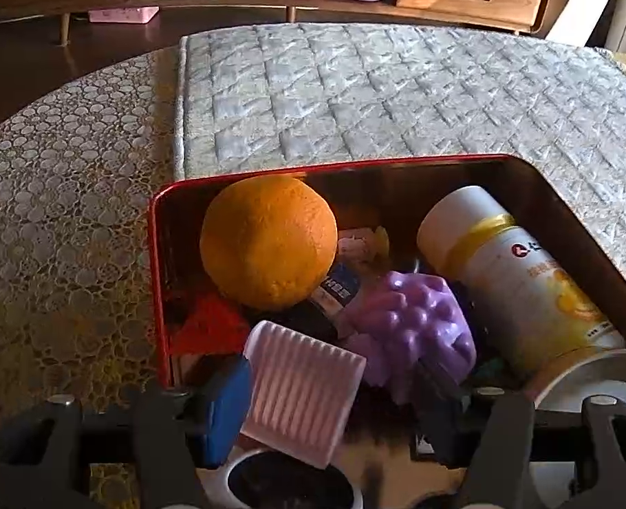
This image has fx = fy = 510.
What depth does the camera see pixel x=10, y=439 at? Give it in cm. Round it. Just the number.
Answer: 8
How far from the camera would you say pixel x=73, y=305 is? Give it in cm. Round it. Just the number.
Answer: 23
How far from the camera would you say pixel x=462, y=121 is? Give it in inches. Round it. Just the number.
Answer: 15
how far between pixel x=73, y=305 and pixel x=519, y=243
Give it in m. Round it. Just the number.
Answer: 0.21
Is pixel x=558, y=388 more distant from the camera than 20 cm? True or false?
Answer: False
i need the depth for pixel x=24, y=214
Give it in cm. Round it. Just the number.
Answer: 28
